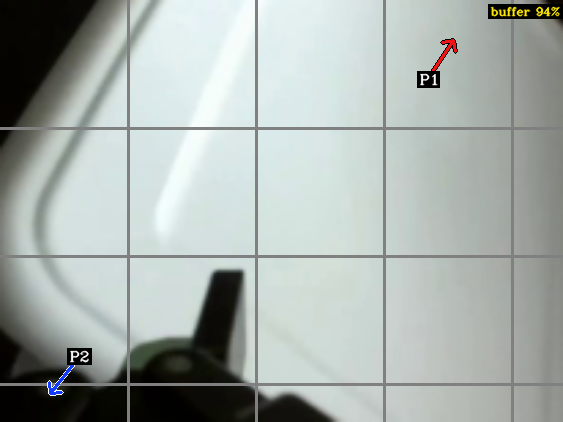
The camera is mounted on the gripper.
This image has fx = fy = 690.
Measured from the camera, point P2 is 11 centimetres away.
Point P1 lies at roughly 53 centimetres from the camera.
